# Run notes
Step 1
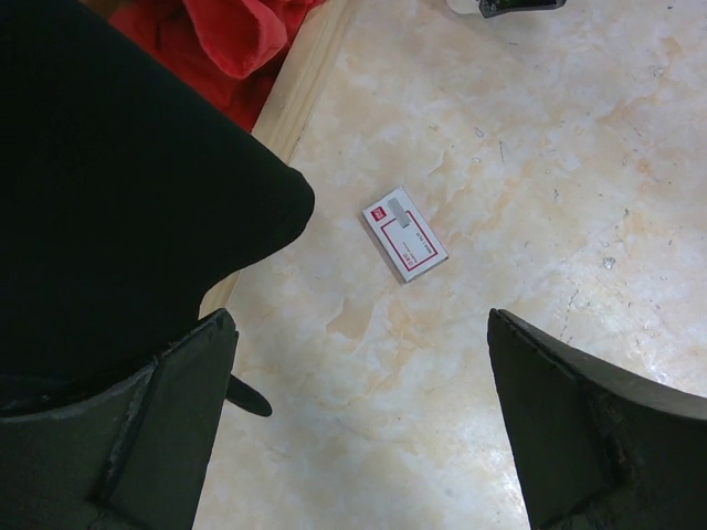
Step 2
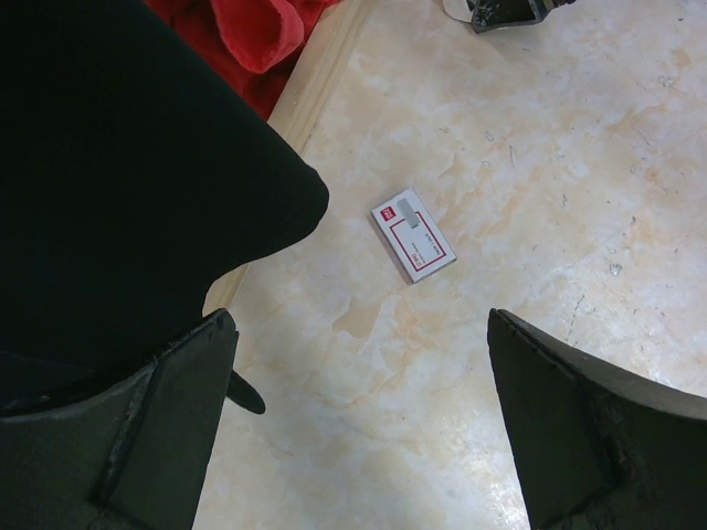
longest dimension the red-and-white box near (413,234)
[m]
0.069 metres
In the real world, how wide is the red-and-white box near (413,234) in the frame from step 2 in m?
0.040 metres
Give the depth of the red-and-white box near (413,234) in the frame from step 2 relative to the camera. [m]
0.338 metres
